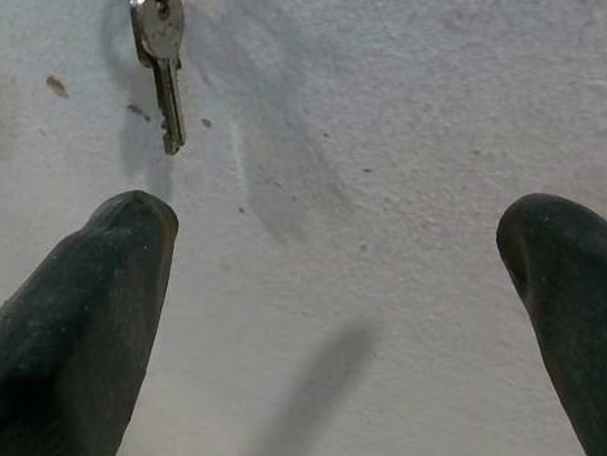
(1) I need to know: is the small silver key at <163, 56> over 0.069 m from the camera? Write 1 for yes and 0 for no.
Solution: 1
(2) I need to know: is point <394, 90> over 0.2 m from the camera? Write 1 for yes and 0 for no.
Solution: 0
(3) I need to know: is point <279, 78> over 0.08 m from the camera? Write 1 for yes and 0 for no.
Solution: 1
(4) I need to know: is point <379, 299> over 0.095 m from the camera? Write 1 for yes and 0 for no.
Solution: 1
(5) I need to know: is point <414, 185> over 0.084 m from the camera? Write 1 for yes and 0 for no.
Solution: 1
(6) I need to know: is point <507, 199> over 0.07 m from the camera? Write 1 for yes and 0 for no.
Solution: 1
